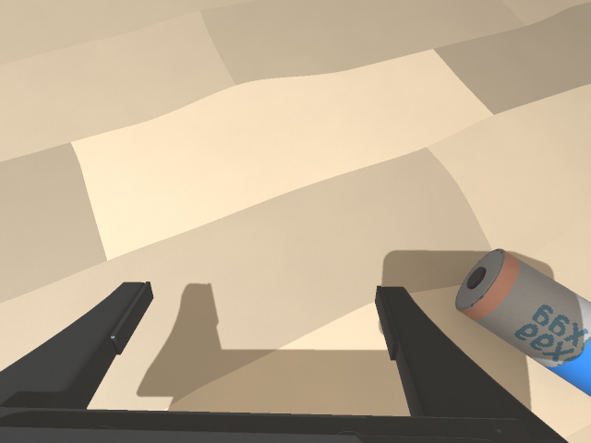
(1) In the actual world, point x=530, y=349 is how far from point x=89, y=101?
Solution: 7.7 inches.
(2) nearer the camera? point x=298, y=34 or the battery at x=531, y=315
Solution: The battery at x=531, y=315.
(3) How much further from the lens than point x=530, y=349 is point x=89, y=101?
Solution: 1.7 inches.
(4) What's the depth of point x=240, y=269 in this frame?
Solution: 5.1 inches.
